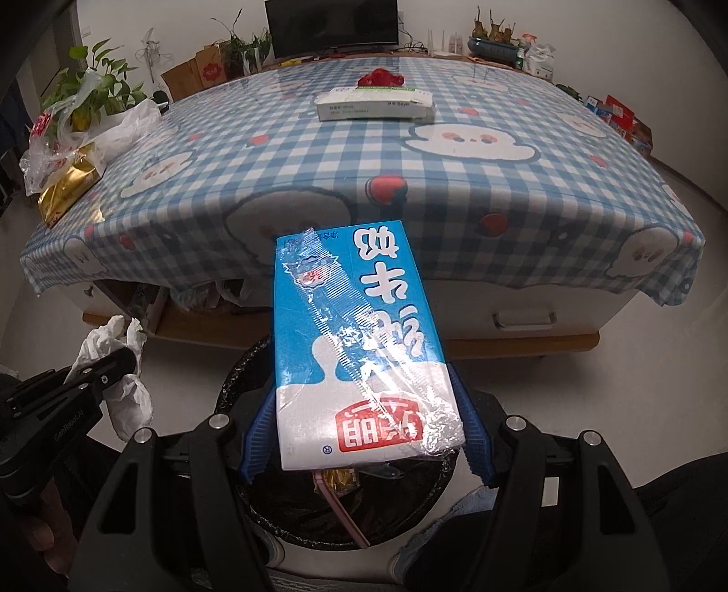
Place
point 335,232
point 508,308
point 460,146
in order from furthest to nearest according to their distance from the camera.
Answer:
1. point 508,308
2. point 460,146
3. point 335,232

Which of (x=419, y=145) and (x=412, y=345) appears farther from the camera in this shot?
(x=419, y=145)

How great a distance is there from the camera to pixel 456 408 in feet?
0.286

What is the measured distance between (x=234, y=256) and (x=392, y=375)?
7.83 inches

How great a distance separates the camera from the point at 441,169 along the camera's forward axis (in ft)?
0.579

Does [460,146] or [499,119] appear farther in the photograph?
[499,119]

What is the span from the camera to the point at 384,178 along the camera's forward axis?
17.1 centimetres

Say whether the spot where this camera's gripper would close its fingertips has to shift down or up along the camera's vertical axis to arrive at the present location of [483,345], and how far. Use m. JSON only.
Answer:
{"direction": "down", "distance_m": 0.041}

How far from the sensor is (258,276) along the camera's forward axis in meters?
0.266

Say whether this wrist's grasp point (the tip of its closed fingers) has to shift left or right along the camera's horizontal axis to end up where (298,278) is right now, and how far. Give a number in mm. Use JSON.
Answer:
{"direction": "left", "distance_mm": 33}

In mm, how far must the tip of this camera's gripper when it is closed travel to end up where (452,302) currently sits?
232

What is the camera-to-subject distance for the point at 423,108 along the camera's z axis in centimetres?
21.0

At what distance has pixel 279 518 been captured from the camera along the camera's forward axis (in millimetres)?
228

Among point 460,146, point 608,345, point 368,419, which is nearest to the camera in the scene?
point 368,419

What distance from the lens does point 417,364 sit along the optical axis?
0.317 feet

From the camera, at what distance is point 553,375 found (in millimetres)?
533

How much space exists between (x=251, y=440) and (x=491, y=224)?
0.190 m

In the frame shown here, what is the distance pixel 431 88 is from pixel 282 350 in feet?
1.287

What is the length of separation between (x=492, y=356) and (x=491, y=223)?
0.296m

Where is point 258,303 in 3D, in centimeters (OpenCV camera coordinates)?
(-18.1, 1.0, 42.5)

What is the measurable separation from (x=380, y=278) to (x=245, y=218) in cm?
13.4

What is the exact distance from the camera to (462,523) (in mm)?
318

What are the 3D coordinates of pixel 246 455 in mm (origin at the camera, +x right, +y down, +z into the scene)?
(-34, 43, 62)

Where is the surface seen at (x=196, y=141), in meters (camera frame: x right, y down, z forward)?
(-0.219, -0.194, 0.262)

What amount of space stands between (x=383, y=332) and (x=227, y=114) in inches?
16.26

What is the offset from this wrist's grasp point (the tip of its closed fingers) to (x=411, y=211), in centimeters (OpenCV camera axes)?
(2.6, -9.4, 5.2)
